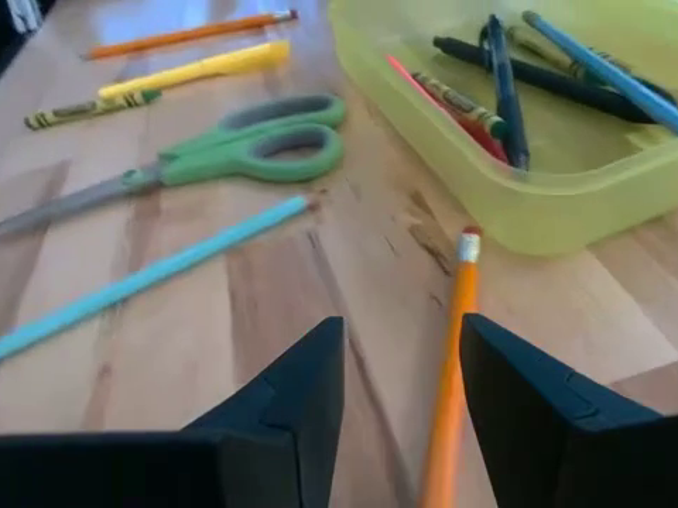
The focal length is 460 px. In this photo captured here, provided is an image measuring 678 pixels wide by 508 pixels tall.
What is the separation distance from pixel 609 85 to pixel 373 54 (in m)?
0.117

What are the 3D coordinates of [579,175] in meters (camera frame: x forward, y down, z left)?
(0.137, -0.024, -0.075)

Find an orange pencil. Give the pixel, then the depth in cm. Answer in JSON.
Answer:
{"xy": [449, 380], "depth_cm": 13.7}

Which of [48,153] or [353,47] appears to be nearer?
[353,47]

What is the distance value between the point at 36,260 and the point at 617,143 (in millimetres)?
276

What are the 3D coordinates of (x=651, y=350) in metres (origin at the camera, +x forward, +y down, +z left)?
(0.132, 0.029, -0.094)

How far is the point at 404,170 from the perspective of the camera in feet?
0.710

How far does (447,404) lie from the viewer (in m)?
0.132

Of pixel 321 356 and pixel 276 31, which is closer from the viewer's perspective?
pixel 321 356

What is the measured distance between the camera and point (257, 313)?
173 millimetres

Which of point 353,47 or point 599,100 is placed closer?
point 599,100

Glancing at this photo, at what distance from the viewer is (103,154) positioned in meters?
0.285

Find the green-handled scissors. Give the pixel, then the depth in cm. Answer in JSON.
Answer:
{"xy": [191, 160], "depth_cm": 24.5}

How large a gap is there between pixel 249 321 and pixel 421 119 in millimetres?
107

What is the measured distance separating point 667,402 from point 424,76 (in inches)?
7.70

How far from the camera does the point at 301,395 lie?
66 mm

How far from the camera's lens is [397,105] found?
217 millimetres

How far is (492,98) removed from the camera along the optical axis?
240 mm

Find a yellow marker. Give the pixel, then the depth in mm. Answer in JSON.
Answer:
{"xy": [191, 69], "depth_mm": 325}

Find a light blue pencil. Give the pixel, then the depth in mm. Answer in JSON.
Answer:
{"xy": [95, 299], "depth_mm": 190}

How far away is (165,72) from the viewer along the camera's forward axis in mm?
326
